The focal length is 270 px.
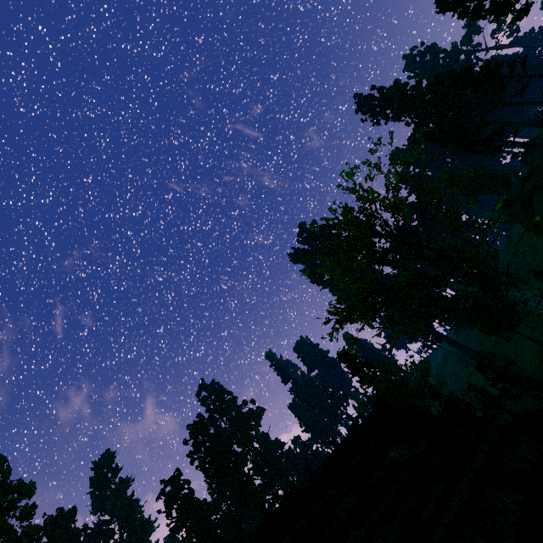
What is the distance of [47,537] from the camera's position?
71.2 m

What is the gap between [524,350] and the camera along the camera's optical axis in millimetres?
47344

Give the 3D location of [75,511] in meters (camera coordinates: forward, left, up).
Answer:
(77.62, 55.91, -68.53)

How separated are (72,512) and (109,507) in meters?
12.4

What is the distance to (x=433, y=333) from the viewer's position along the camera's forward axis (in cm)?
6856

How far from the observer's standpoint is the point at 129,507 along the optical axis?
75688mm

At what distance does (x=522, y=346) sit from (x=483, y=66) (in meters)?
46.8

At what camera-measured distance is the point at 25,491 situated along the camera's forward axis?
149ft

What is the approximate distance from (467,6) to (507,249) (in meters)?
54.2

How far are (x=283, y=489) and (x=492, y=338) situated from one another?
62.4 meters

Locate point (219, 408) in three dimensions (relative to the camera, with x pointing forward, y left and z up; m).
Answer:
(74.06, 14.23, -37.38)

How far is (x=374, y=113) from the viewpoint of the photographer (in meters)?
68.1

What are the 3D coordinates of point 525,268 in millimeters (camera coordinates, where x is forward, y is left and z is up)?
(54750, -51243, 599)

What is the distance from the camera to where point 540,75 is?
119ft

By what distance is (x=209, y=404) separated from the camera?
79.2m

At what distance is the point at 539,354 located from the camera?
115 ft

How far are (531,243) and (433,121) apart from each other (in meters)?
32.9
